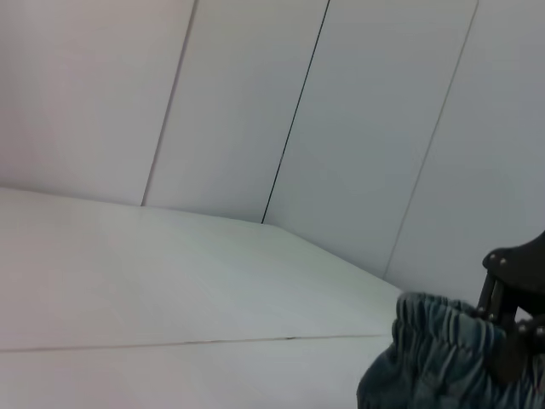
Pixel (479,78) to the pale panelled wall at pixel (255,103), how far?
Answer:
Roughly 47.8 centimeters.
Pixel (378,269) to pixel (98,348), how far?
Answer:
Roughly 76.8 centimeters.
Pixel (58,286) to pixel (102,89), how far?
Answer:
Roughly 51.9 centimeters.
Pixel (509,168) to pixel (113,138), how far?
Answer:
Roughly 74.4 centimeters.
